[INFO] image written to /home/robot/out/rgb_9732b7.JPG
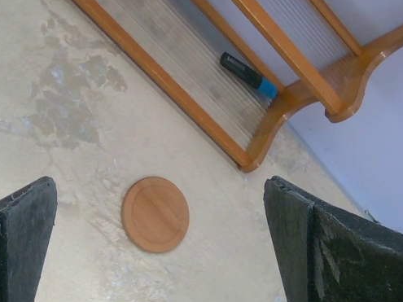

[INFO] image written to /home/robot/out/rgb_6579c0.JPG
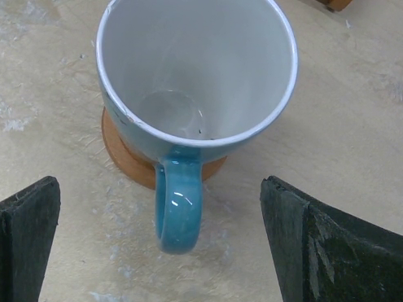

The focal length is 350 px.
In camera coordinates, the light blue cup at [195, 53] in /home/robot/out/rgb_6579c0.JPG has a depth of 19.5 centimetres.
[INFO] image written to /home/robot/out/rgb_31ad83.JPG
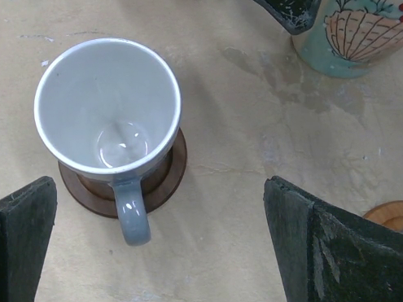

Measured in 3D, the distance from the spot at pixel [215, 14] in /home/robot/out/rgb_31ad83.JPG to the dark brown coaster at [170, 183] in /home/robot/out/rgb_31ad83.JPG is 14.8 centimetres.
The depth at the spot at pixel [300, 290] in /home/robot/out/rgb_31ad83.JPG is 11.6 centimetres.
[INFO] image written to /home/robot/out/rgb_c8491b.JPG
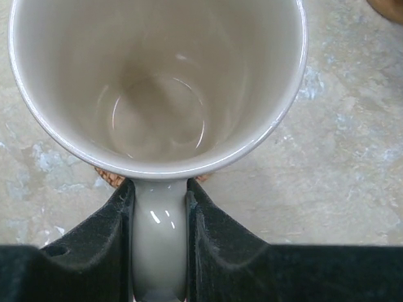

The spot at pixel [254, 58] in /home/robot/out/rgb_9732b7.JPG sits 59.2 centimetres from the camera.
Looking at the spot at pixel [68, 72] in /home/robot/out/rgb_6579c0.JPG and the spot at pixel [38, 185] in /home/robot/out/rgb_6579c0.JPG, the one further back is the spot at pixel [68, 72] in /home/robot/out/rgb_6579c0.JPG.
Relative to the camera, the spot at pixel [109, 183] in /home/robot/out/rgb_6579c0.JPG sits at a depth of 22.6 centimetres.
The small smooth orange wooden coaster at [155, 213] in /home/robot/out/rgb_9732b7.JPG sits 41.8 centimetres from the camera.
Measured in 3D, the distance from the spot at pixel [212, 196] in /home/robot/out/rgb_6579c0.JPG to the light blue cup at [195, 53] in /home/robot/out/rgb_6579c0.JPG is 9.6 centimetres.
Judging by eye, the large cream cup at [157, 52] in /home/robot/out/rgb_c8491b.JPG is 18.6 centimetres from the camera.
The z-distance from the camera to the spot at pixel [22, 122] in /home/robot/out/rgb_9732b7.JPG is 35.6 centimetres.
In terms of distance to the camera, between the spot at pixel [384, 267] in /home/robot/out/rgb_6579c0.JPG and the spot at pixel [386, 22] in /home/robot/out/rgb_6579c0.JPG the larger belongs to the spot at pixel [386, 22] in /home/robot/out/rgb_6579c0.JPG.
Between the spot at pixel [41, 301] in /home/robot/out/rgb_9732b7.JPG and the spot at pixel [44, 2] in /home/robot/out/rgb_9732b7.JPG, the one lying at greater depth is the spot at pixel [44, 2] in /home/robot/out/rgb_9732b7.JPG.
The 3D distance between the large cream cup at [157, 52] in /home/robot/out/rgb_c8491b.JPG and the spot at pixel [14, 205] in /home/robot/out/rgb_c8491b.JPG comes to 15.2 centimetres.
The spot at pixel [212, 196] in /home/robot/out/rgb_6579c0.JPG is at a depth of 23.9 centimetres.
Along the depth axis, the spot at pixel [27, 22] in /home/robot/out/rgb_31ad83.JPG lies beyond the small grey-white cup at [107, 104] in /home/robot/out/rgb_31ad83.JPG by 5.5 centimetres.
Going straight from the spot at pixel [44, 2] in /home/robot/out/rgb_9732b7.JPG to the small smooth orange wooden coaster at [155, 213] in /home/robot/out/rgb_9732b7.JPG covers 29.1 centimetres.
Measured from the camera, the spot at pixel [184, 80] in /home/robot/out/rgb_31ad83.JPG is 27.2 centimetres away.
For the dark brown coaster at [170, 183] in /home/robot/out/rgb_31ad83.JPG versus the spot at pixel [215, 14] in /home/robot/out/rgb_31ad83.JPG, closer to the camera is the dark brown coaster at [170, 183] in /home/robot/out/rgb_31ad83.JPG.
